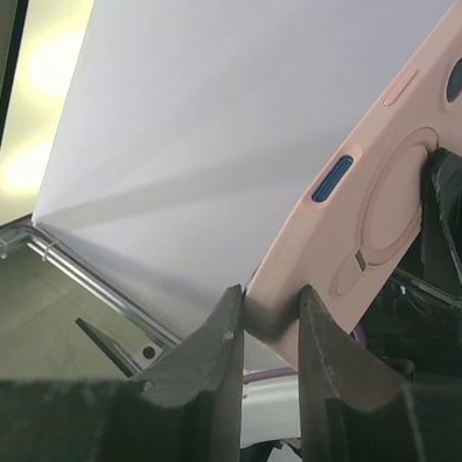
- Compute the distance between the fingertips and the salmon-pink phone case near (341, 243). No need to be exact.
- roughly 3 centimeters
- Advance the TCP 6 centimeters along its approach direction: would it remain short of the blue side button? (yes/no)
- no
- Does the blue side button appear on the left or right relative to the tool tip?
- Right, judging by the image.
